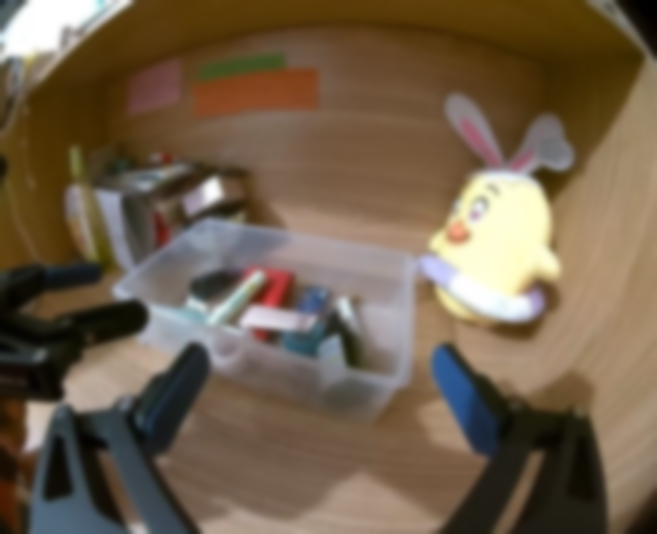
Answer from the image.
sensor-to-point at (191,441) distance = 6.1 inches
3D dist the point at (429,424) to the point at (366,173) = 12.3 inches
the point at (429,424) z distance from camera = 7.2 inches
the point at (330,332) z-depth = 8.9 inches
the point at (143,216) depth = 12.2 inches
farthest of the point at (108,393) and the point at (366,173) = The point at (366,173)
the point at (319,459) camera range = 6.2 inches
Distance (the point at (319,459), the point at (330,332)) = 4.3 inches
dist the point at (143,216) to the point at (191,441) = 12.1 inches
